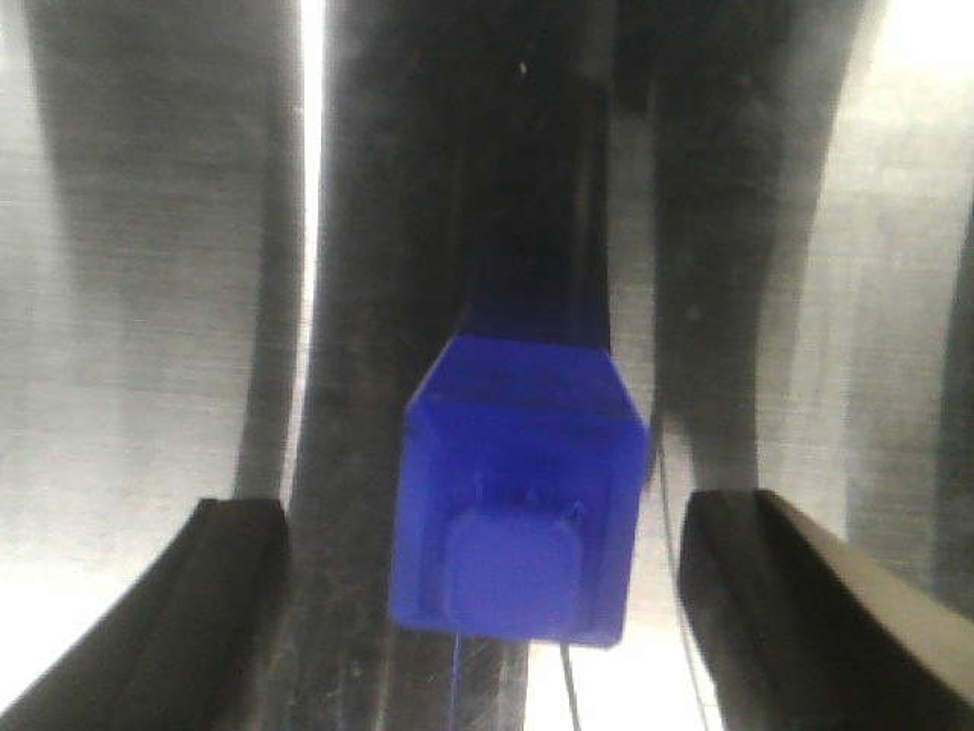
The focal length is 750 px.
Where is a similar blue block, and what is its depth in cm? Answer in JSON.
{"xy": [525, 437], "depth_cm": 12.3}
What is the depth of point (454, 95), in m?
0.176
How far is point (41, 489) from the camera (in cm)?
20.5
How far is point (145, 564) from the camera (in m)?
0.212
